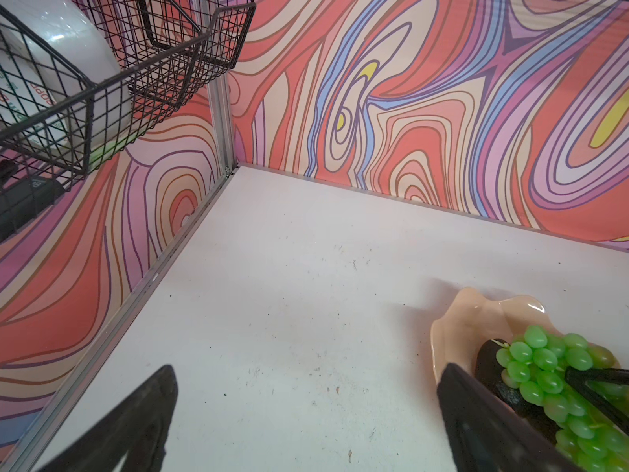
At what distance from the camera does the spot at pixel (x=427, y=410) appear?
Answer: Roughly 349mm.
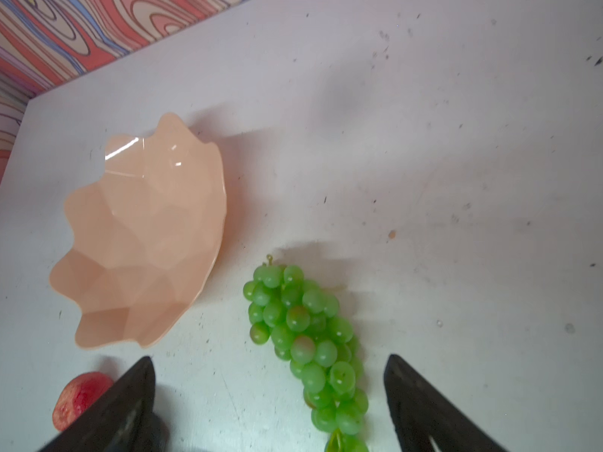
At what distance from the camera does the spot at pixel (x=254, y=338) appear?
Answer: Roughly 229mm.
